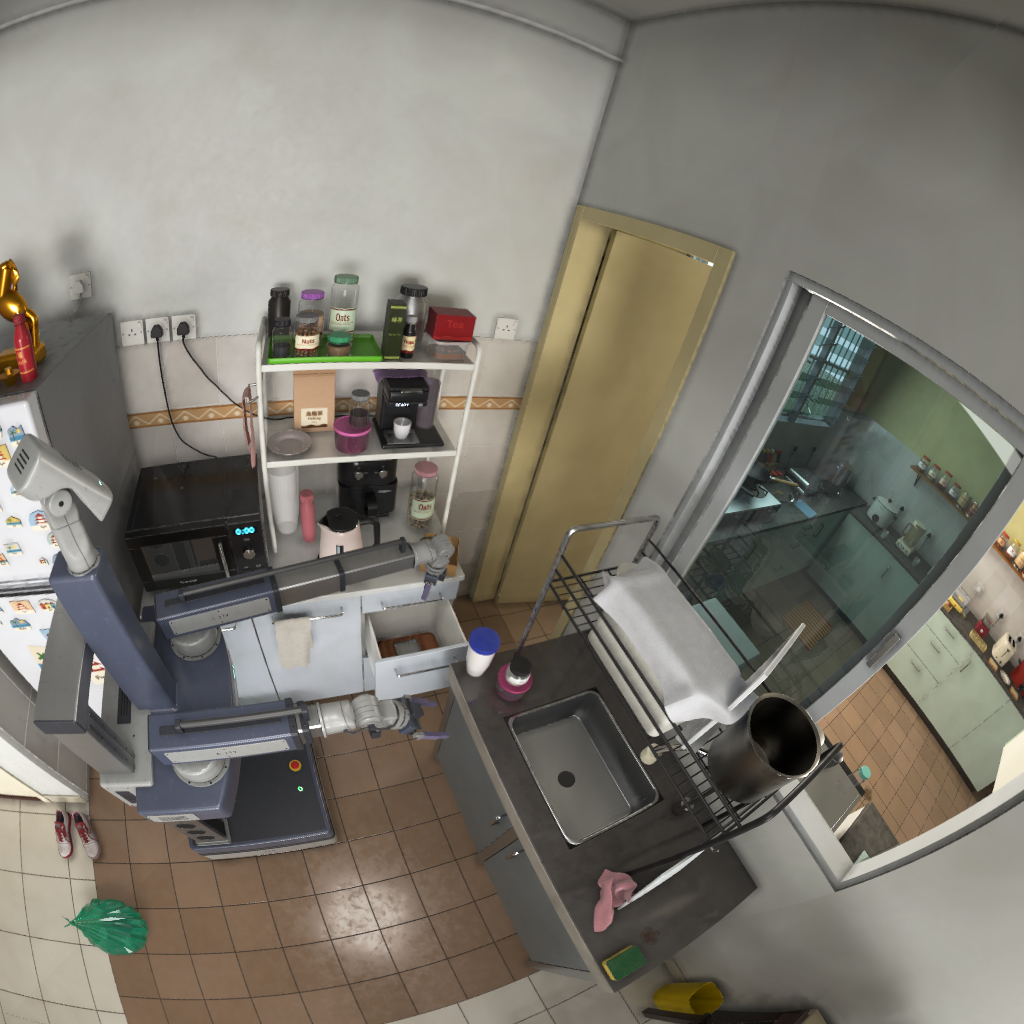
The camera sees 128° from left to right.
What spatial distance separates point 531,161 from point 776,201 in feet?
2.836

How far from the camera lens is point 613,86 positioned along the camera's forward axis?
1093mm

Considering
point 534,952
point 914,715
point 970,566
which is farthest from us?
point 914,715

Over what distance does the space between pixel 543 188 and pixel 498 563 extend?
183.7cm

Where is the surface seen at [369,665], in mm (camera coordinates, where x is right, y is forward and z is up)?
(-598, 1784, -644)

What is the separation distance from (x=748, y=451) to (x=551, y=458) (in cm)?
112.0

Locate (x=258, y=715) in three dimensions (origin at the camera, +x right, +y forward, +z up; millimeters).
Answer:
(-490, 729, -393)

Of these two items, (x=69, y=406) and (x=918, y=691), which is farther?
(x=918, y=691)

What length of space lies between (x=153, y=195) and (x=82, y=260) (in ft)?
1.013

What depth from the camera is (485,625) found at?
8.261ft

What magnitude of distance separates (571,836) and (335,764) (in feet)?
3.641

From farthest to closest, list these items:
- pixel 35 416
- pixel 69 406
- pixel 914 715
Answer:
pixel 914 715
pixel 69 406
pixel 35 416

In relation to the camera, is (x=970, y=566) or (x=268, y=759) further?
(x=268, y=759)

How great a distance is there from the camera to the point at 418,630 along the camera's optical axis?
187.3cm

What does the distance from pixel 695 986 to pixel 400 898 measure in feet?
3.996

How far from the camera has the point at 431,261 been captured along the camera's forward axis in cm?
136.8

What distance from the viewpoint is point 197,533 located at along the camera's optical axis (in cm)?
115.0

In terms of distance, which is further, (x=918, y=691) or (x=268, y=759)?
(x=918, y=691)

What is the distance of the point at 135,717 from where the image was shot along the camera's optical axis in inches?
29.25

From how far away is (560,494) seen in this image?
2206 mm

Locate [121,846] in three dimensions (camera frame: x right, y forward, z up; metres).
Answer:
(-1.612, 1.016, -1.381)

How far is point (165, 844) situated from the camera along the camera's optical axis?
3.687 feet

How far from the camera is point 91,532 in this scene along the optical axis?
869 millimetres
